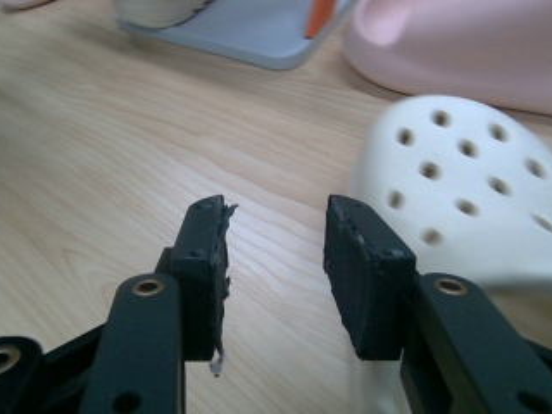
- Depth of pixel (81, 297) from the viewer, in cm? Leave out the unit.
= 22.7
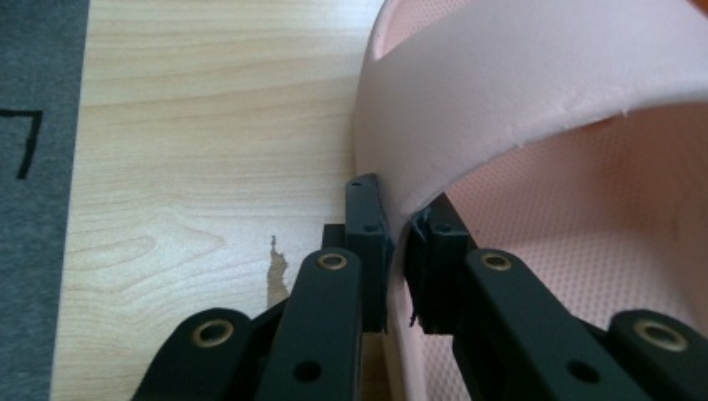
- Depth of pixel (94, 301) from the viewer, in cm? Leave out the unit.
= 12.7
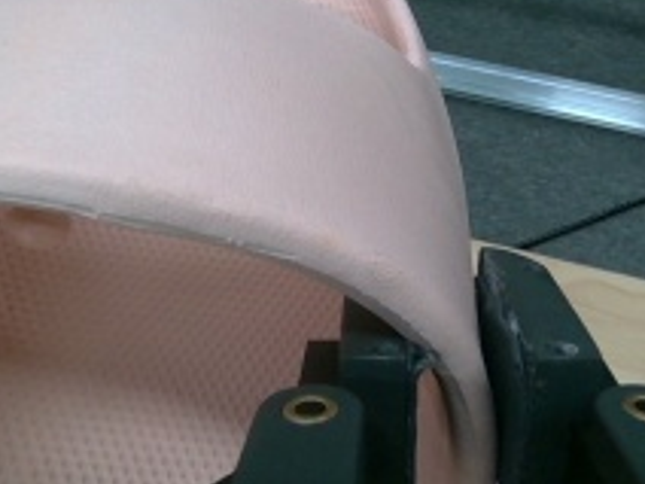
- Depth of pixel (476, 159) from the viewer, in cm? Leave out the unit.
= 116.7
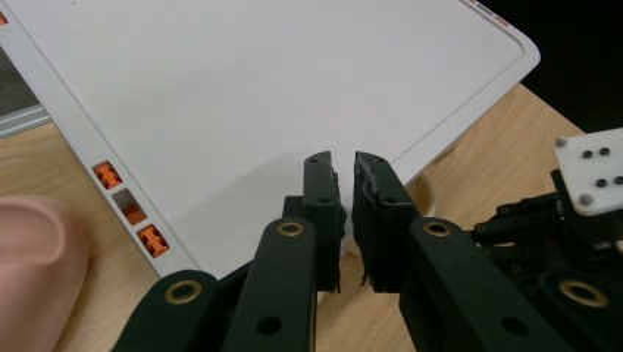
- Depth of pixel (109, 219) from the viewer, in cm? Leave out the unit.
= 25.6
